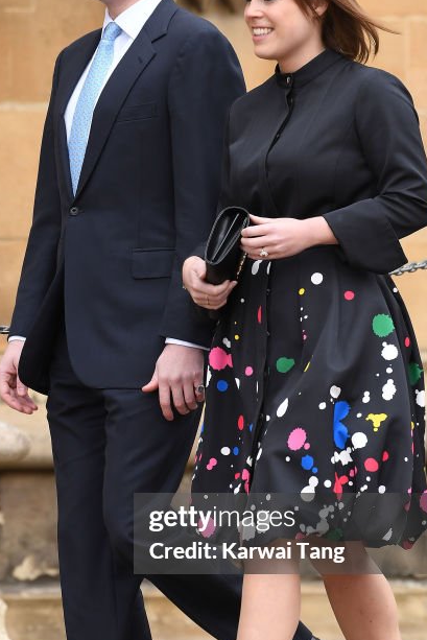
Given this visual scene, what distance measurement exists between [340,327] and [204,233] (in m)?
0.61

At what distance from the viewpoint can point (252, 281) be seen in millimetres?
8165

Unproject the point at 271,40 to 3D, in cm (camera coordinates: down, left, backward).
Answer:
(-55, -11, -816)

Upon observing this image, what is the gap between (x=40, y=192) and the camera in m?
9.15

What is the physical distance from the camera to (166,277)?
28.0ft

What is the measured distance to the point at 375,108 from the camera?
7.92 metres

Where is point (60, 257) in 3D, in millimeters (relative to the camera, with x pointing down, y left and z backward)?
(-132, 323, -8806)

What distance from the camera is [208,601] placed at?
8620 millimetres

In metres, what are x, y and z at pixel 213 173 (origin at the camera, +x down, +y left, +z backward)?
(-0.30, 0.00, -8.51)

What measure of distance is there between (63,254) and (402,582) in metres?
6.75

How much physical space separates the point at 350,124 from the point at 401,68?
7.81 m

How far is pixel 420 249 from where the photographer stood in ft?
51.8

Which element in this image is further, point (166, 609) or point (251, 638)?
point (166, 609)

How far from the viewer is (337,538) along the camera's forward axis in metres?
7.84

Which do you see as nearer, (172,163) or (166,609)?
(172,163)

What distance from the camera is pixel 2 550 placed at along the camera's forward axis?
14953 mm

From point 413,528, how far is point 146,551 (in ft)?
1.98

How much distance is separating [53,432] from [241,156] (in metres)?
0.93

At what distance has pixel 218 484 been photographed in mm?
8068

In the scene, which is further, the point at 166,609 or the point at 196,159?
the point at 166,609

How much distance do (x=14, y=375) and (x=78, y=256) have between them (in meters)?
0.47
